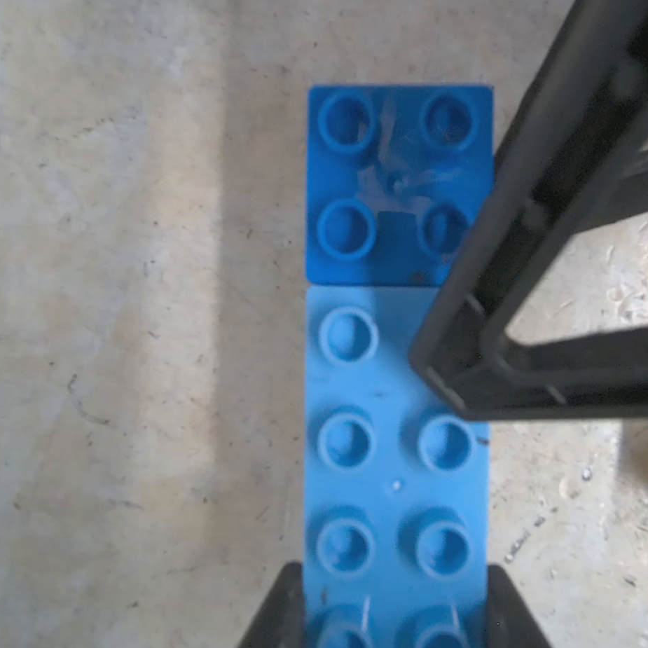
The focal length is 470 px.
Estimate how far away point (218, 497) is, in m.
0.135
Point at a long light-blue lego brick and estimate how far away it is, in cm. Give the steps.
Position in the image: (397, 462)
Endpoints: (304, 483), (487, 484)
Size in the image = sqrt((487 - 304)**2 + (484 - 483)**2) = 183 px
True size ~ 2.9 cm
Depth = focal length * true size / size in the image = 470 * 2.9 / 183 = 7.4 cm
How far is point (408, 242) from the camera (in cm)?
7.5
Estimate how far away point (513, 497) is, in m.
0.132
